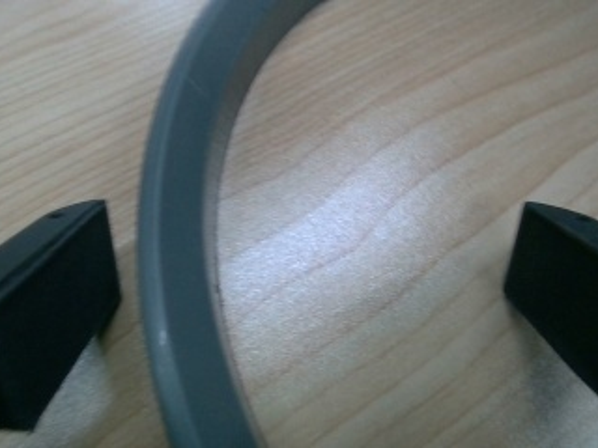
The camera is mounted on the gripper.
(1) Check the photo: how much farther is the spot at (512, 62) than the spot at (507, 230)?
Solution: Close to 23 mm.
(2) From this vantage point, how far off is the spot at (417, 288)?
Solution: Looks like 99 mm.
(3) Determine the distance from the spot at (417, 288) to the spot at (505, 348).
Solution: Best guess: 23 mm.
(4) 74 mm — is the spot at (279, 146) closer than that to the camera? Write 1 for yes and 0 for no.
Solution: 0
